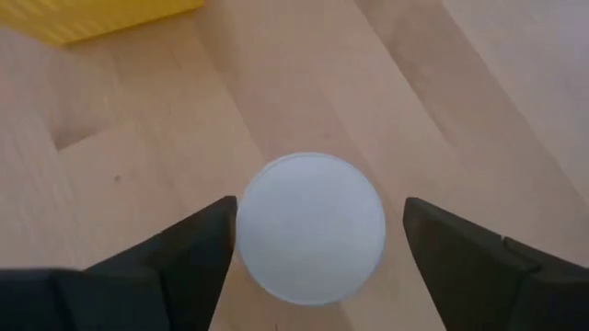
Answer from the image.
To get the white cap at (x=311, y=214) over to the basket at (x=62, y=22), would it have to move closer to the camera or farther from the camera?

Farther.

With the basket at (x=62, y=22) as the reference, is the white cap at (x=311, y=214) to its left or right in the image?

Right.

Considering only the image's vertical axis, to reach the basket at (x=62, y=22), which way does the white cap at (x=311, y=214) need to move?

Up.

